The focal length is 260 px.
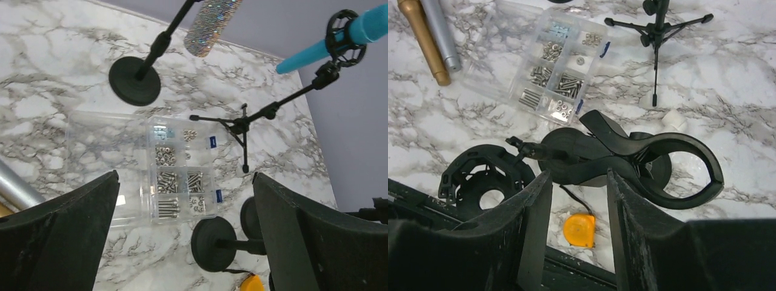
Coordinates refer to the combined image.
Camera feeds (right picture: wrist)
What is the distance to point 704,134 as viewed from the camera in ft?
1.48

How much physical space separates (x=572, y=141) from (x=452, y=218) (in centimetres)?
30.5

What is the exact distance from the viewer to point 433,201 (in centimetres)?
55.6

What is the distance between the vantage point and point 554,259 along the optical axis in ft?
1.61

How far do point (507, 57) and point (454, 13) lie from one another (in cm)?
18.2

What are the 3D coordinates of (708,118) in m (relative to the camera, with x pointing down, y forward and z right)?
(-0.049, 0.453, 0.228)

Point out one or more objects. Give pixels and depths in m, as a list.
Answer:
- empty spring clip (640, 148): 0.156 m
- silver microphone (438, 23): 0.558 m

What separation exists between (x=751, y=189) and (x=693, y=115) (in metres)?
0.16

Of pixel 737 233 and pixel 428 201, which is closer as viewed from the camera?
pixel 737 233

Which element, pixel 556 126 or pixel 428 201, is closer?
pixel 556 126

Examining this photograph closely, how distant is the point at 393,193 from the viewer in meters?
0.58

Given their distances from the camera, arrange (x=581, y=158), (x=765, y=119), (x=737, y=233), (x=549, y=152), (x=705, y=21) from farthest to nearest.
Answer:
1. (x=705, y=21)
2. (x=765, y=119)
3. (x=549, y=152)
4. (x=581, y=158)
5. (x=737, y=233)

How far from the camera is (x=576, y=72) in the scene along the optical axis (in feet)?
1.66

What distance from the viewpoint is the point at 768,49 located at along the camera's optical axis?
0.44 meters

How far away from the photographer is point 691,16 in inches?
18.81

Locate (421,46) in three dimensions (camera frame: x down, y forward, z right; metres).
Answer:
(-0.216, 0.560, -0.348)

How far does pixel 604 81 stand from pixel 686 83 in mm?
154

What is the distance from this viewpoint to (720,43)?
1.515 feet
